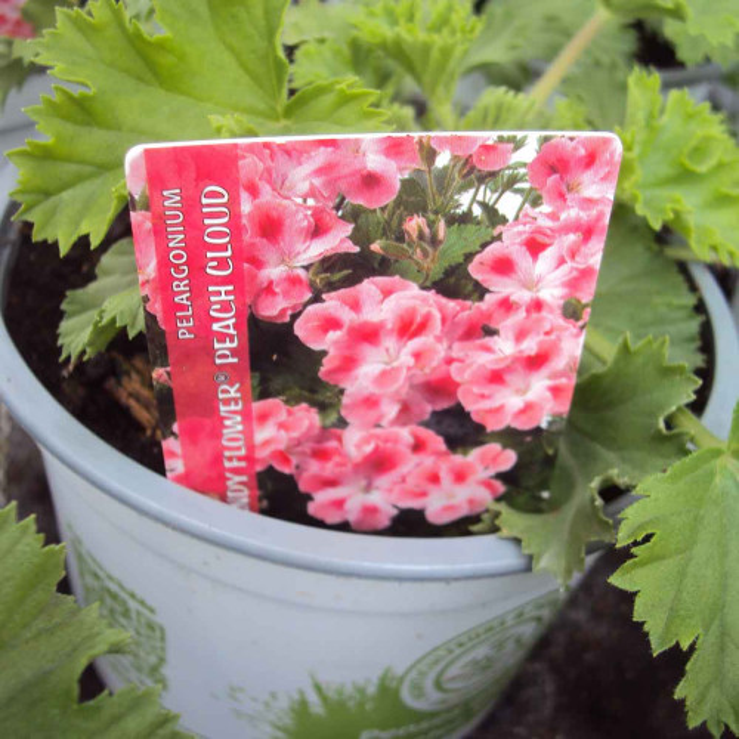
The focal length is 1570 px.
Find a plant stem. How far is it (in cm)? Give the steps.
Pixel: (676, 416)
Opposite edges: (586, 333), (723, 445)
Span in pixels = sqrt((723 - 586)**2 + (445 - 333)**2) = 177 px
Actual span ~ 3.0 cm
Depth = focal length * actual span / span in pixels = 1570 * 3.0 / 177 = 26.6 cm
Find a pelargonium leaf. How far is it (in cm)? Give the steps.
Pixel: (603, 453)
Opposite edges: (535, 565), (665, 343)
Span in pixels = sqrt((665 - 535)**2 + (565 - 343)**2) = 257 px
Actual span ~ 4.2 cm
Depth = focal length * actual span / span in pixels = 1570 * 4.2 / 257 = 25.7 cm
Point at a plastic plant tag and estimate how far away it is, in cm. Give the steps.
Pixel: (370, 315)
Opposite edges: (152, 346), (596, 275)
Span in pixels = sqrt((596 - 152)**2 + (346 - 275)**2) = 450 px
Actual span ~ 6.9 cm
Depth = focal length * actual span / span in pixels = 1570 * 6.9 / 450 = 24.1 cm
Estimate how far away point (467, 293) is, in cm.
24.6
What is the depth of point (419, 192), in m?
0.23
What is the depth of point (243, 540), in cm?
24.3
